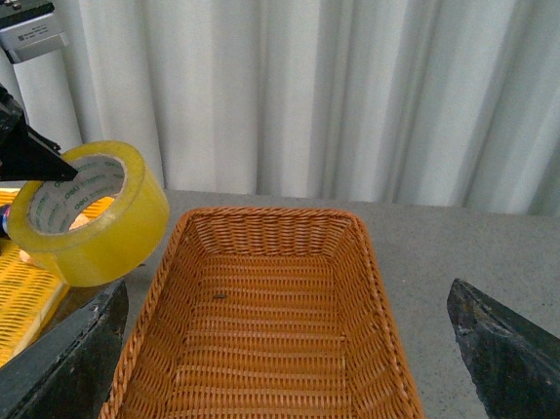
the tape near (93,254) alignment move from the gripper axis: 5in left, 4in down
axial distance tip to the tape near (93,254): 6in
